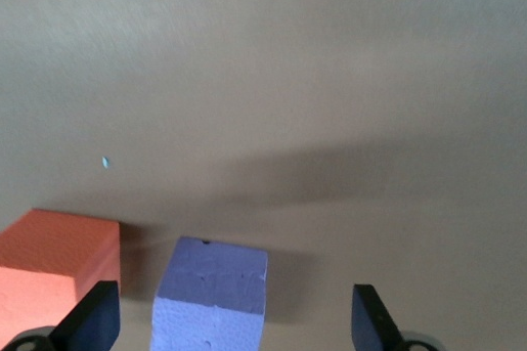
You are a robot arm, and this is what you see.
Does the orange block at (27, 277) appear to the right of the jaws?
No
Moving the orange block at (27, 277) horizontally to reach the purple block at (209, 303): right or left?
Right
